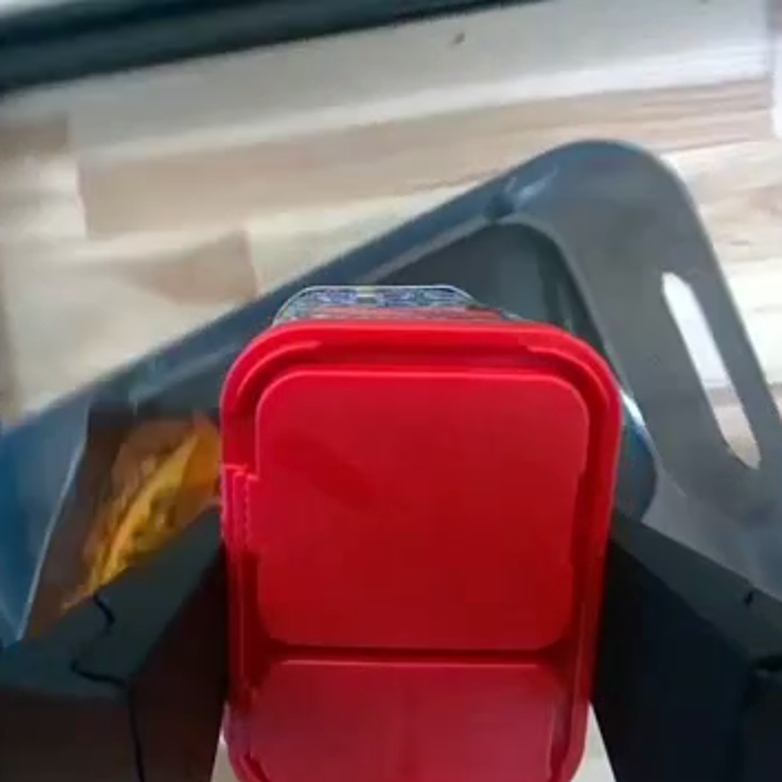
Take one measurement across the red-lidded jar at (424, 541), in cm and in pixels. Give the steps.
Physical size: about 4.5 cm
Endpoints: (227, 541), (605, 541)
Size in pixels = 605 - 227 = 378 px
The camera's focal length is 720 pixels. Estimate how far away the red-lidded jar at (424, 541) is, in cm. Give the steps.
Depth = focal length * physical size / size in pixels = 720 * 4.5 / 378 = 8.6 cm
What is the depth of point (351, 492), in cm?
8.3
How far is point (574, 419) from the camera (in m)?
0.080
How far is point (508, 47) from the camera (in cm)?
23.1
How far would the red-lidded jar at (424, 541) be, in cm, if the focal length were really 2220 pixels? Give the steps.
Depth = focal length * physical size / size in pixels = 2220 * 4.5 / 378 = 26.4 cm
